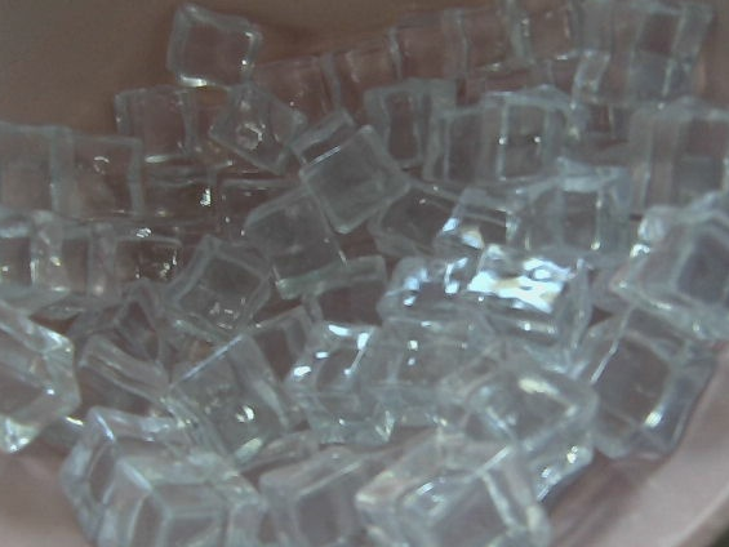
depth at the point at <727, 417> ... 108 mm.
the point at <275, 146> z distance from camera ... 200 mm.
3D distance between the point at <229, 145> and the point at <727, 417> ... 159 mm.
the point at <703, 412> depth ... 113 mm.
